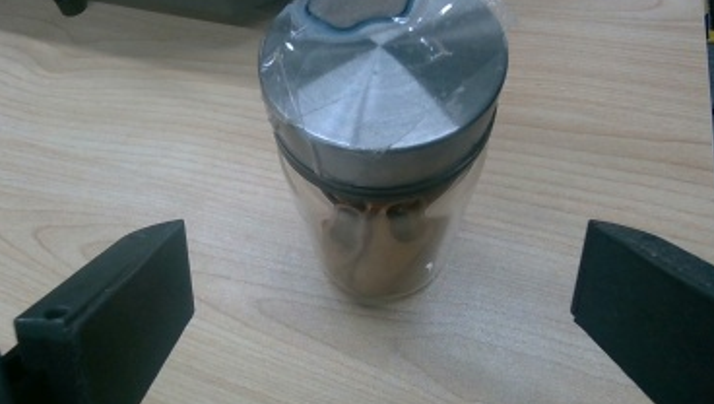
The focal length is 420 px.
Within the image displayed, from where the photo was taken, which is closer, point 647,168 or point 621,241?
point 621,241

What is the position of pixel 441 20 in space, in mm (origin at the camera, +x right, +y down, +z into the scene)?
(17, -38, 88)

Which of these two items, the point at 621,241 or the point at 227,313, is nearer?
the point at 621,241

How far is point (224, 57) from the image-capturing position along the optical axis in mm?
229

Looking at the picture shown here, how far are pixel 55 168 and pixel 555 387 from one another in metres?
0.240

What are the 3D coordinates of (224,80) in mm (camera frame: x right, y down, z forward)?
(-70, -64, 222)

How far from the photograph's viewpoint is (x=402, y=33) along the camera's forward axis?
0.087 metres

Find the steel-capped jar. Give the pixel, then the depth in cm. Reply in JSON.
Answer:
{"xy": [381, 140], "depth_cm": 7.7}

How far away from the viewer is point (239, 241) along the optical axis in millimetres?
179

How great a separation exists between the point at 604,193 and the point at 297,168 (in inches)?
5.70

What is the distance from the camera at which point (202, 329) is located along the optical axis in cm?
16.2

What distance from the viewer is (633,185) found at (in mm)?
179

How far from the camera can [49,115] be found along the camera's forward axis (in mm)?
219

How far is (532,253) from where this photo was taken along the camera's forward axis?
168mm

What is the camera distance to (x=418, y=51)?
3.35 inches

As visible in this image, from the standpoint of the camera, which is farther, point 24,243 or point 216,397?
point 24,243

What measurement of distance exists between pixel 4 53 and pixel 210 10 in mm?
135

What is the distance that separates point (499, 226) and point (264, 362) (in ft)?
0.350
